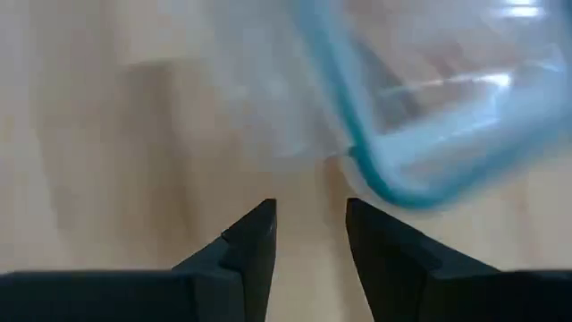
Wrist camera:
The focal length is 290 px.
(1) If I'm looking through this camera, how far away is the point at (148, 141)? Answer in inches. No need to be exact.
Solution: Roughly 7 in.
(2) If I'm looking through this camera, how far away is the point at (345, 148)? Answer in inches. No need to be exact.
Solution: Roughly 7 in.
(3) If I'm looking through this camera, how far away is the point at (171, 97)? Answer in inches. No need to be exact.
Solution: Roughly 7 in.
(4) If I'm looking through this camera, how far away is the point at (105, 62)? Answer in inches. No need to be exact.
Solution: Roughly 6 in.
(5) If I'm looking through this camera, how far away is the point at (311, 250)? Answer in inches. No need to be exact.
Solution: Roughly 7 in.
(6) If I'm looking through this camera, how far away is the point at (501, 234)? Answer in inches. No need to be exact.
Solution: Roughly 8 in.
